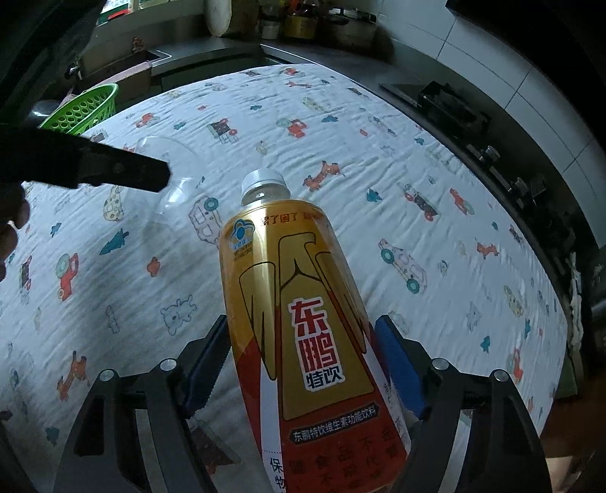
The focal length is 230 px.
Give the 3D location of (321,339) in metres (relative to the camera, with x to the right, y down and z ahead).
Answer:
(0.007, 0.029, 0.079)

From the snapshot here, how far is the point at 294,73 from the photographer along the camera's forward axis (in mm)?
350

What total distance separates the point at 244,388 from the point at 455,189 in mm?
328

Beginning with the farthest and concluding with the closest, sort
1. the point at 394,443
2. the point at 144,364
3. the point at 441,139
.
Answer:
the point at 441,139, the point at 144,364, the point at 394,443

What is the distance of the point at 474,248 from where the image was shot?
0.212 meters

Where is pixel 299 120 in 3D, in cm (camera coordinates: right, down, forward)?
(-0.3, -17.3, 25.7)

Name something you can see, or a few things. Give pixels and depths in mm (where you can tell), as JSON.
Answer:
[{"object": "stove", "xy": [454, 110], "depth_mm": 450}, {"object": "green perforated basket", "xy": [81, 110]}, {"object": "yellow-and-red drink bottle", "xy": [299, 322], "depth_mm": 81}]

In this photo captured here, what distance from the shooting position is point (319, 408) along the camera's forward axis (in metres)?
0.067

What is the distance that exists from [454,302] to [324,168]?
7.04 inches

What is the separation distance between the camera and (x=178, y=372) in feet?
0.215

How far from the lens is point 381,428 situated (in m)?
0.064

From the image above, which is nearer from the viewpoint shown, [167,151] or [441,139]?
[167,151]

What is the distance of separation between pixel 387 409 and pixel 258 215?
97mm

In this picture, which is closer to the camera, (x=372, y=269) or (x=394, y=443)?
(x=394, y=443)

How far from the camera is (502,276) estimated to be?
204mm

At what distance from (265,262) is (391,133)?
30.5 cm

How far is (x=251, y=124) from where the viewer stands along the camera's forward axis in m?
0.239

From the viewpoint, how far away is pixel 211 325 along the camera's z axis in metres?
0.136
